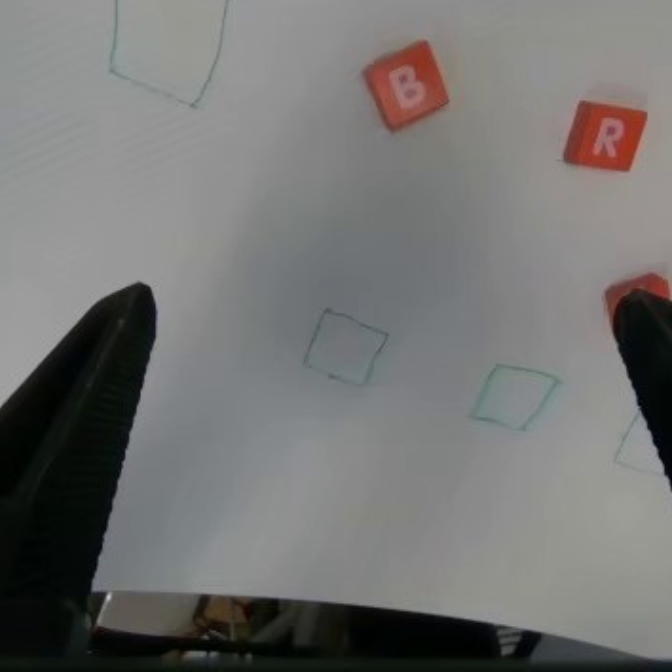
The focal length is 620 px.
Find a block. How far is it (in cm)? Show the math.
Position in the image: (405, 76)
Edge pixels: (393, 53), (422, 117)
Apparent size = sqrt((422 - 393)**2 + (117 - 53)**2) = 70 px
True size ~ 3.0 cm
Distance = focal length * true size / apparent size = 620 * 3.0 / 70 = 26.6 cm
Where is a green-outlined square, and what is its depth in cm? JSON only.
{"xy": [519, 388], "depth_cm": 37.3}
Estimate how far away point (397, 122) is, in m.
0.28
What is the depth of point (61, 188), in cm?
29.3
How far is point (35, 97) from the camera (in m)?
0.28
